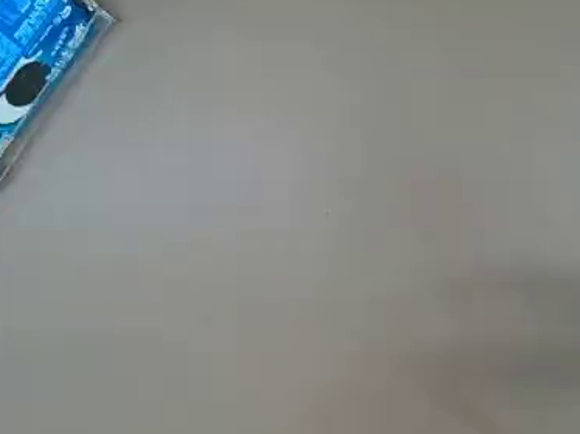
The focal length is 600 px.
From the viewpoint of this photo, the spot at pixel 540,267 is 23.4 inches away.
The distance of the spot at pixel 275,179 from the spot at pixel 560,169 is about 11.4 inches.
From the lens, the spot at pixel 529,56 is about 23.5 inches away.
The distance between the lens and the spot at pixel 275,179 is 24.7 inches.
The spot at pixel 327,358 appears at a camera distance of 24.5 inches.
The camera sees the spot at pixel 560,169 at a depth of 23.3 inches.
